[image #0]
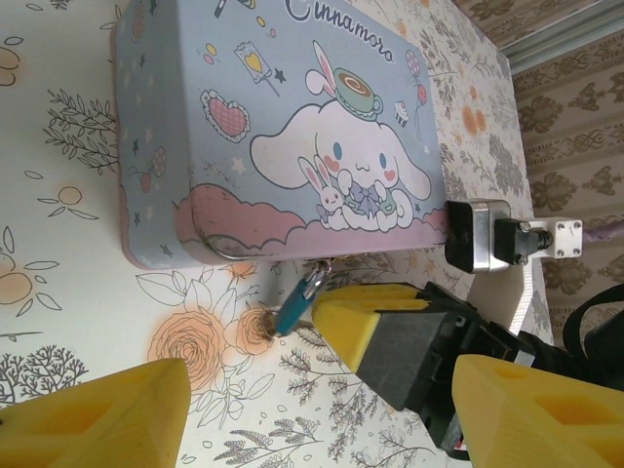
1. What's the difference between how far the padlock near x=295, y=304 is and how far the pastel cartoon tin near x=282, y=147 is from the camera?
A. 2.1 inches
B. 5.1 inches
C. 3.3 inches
A. 2.1 inches
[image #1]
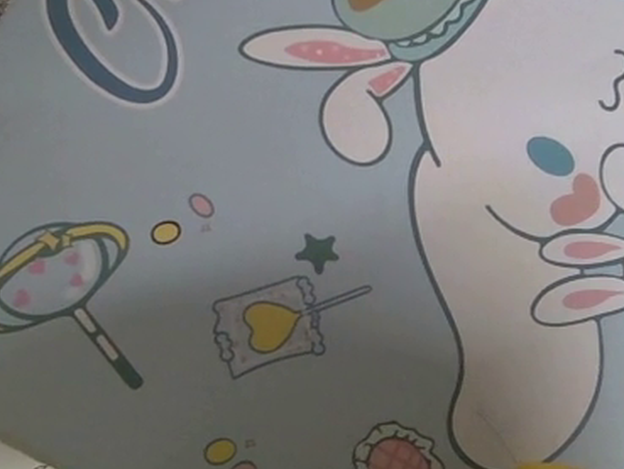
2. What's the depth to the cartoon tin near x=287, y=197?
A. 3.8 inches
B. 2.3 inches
A. 3.8 inches
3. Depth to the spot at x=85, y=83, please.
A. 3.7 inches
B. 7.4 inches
A. 3.7 inches
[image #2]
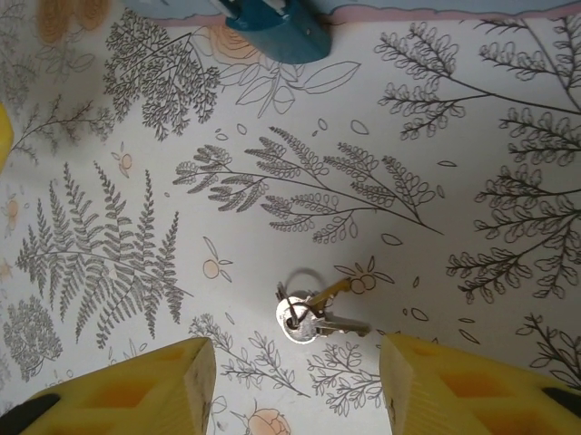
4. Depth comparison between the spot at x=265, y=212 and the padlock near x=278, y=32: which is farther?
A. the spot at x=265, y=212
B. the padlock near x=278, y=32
A. the spot at x=265, y=212
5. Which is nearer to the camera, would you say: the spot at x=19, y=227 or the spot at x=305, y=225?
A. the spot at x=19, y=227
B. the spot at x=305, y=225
B. the spot at x=305, y=225
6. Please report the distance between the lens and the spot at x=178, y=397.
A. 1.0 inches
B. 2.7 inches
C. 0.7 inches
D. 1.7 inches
B. 2.7 inches
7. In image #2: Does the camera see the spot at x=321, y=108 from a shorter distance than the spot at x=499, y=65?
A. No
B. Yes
A. No
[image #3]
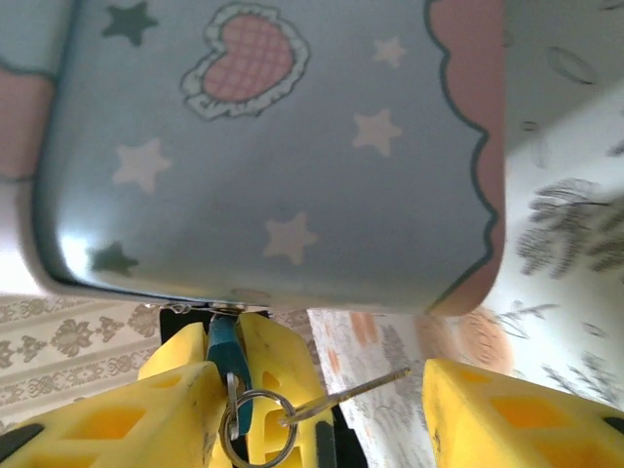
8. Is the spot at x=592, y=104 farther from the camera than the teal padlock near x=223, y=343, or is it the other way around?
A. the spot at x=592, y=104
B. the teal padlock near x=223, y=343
B. the teal padlock near x=223, y=343
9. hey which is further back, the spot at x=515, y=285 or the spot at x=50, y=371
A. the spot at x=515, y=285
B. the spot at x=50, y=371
B. the spot at x=50, y=371
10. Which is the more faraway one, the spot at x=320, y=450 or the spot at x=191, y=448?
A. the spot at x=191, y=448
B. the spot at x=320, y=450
B. the spot at x=320, y=450
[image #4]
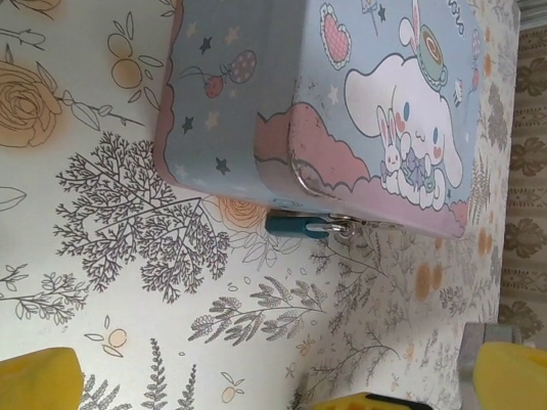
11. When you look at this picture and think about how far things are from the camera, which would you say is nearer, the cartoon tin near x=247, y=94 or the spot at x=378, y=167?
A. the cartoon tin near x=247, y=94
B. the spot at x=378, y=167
A. the cartoon tin near x=247, y=94
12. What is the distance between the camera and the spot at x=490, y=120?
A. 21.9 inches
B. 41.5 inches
A. 21.9 inches
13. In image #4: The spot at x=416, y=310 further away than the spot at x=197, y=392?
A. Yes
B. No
A. Yes
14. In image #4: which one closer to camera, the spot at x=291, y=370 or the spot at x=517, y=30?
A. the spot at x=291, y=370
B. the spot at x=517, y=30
A. the spot at x=291, y=370
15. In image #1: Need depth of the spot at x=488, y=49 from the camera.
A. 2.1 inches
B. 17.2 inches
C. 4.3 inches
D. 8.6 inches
C. 4.3 inches
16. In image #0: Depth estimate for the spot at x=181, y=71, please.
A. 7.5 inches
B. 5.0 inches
B. 5.0 inches
